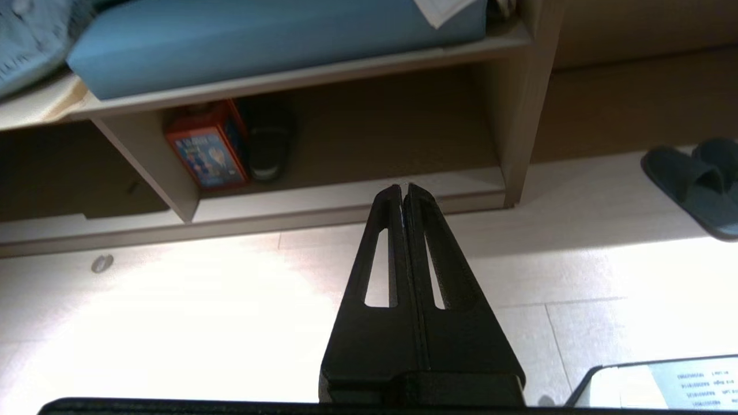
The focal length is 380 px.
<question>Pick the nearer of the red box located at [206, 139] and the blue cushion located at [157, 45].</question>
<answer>blue cushion</answer>
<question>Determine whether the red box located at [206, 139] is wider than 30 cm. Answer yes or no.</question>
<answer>no</answer>
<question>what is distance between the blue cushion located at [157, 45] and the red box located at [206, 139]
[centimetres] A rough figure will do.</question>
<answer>29</answer>
